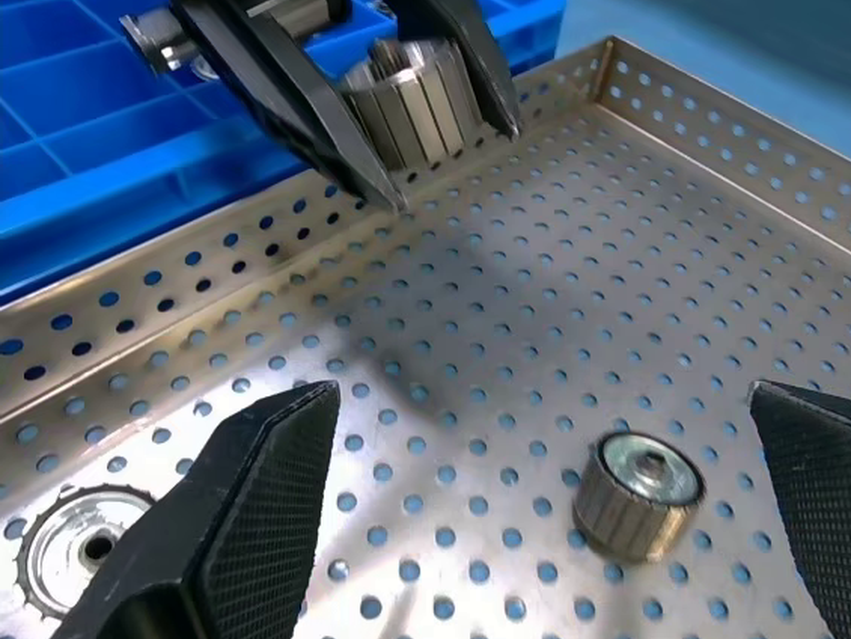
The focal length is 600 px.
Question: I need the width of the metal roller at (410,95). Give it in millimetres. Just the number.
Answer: 29

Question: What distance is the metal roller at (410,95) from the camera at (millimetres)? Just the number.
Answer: 140

